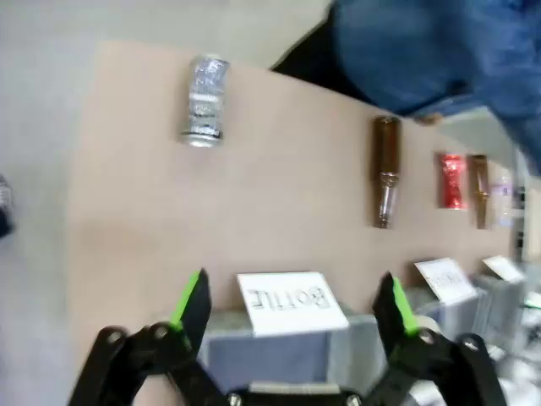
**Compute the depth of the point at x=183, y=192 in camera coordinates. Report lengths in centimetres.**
37.2 centimetres

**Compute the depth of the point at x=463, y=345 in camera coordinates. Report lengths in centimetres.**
8.5 centimetres

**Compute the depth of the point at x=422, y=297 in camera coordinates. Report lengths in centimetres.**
48.9 centimetres

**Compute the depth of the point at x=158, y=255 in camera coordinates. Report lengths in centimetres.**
35.8 centimetres

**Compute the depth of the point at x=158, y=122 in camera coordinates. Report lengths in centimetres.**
36.1 centimetres

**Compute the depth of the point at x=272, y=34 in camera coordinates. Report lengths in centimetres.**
117.0 centimetres

